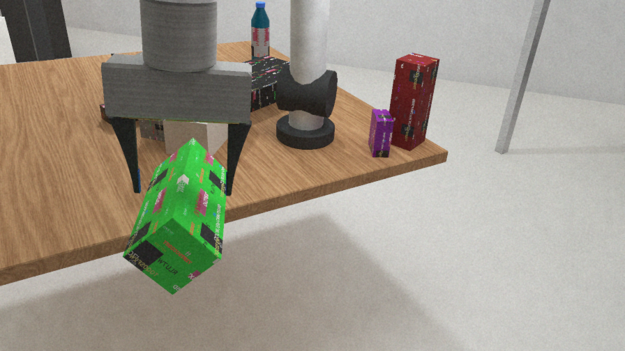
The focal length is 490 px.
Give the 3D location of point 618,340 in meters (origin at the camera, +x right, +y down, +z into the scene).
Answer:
(0.931, 0.502, 1.485)

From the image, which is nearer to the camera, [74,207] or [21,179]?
[74,207]

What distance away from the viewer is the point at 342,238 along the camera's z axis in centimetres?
185.3

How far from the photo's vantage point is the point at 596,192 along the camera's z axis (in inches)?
88.69

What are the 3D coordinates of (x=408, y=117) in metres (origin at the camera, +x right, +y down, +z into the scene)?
(0.205, -0.124, 1.041)

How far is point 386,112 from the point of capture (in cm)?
103.7

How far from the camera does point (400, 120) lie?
1055 mm

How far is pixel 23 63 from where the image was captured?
1.439 metres

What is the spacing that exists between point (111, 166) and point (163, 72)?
1.701 ft

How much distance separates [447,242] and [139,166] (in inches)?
50.40

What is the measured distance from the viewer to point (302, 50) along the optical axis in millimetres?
962

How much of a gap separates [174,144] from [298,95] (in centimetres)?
27.2

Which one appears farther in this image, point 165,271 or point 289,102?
point 289,102

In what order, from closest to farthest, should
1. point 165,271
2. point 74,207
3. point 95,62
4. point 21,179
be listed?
1. point 165,271
2. point 74,207
3. point 21,179
4. point 95,62

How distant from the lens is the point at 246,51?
166.0cm

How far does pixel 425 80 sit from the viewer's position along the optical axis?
3.292 feet

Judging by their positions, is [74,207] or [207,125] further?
[207,125]

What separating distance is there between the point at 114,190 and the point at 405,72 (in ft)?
2.006

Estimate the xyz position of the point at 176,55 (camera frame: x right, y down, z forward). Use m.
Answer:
(-0.132, -0.117, 0.475)

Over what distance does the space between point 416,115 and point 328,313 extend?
0.761 metres

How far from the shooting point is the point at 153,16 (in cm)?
46.2

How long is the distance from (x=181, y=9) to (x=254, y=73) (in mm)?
862

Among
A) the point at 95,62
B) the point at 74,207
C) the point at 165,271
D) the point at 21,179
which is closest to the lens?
the point at 165,271
